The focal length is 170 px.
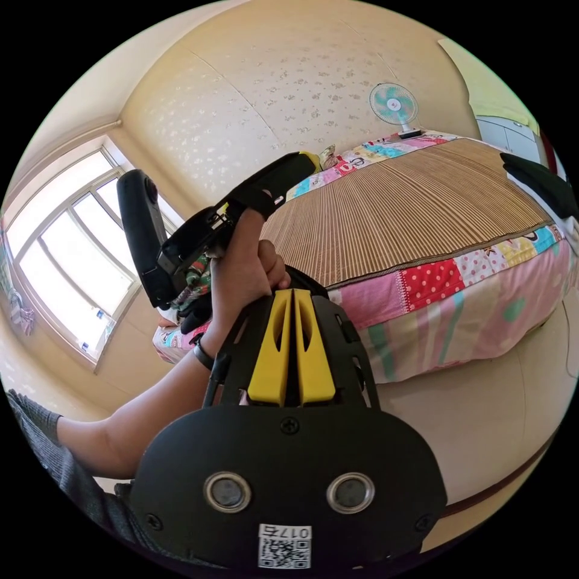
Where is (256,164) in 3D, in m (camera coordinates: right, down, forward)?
(-0.360, -1.361, 1.428)

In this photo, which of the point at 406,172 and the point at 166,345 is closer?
the point at 406,172

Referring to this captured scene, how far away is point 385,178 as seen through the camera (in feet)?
1.801

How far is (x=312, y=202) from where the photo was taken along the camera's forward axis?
0.756 m

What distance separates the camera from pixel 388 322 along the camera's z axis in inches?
10.73

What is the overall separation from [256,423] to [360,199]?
67.3cm

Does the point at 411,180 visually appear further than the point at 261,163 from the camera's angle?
No

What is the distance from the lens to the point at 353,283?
319 mm

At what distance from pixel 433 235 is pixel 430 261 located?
0.275 ft

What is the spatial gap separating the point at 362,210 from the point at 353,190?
0.238 m

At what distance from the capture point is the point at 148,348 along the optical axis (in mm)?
1189

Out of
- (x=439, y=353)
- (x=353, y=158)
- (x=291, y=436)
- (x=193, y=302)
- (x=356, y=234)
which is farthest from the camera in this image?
(x=353, y=158)

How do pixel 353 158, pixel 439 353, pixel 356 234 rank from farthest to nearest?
pixel 353 158, pixel 356 234, pixel 439 353

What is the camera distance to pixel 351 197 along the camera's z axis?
1.898ft

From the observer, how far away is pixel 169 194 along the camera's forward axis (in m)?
1.568

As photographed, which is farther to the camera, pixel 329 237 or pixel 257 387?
pixel 329 237

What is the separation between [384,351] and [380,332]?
0.170 ft

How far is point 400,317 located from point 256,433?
0.972 ft

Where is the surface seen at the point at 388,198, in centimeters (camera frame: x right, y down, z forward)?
(31.2, -31.2, 44.0)

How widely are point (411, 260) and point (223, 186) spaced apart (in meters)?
2.100

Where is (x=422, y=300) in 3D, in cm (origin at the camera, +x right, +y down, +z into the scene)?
(22.1, 0.7, 23.7)

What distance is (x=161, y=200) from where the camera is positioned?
4.908 ft

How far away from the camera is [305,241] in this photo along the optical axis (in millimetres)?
535
